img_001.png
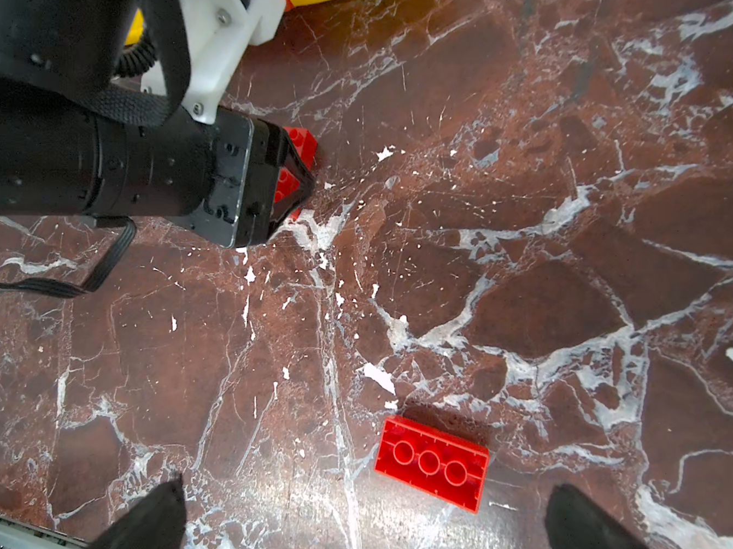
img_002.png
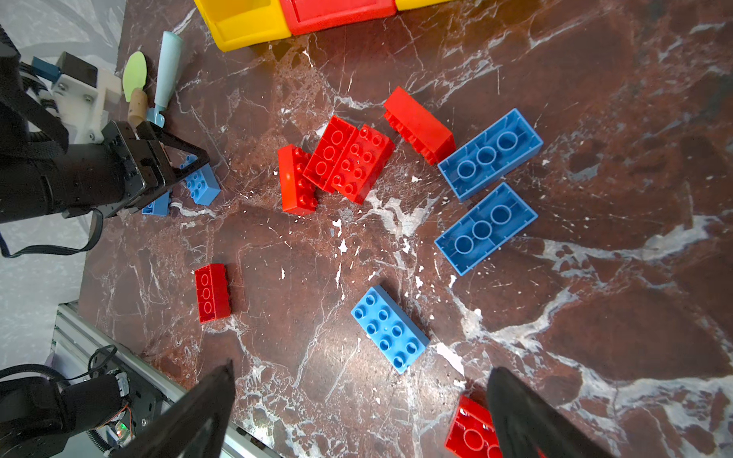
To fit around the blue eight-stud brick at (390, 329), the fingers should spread 36 mm.
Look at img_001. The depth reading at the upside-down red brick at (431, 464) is 225 mm.
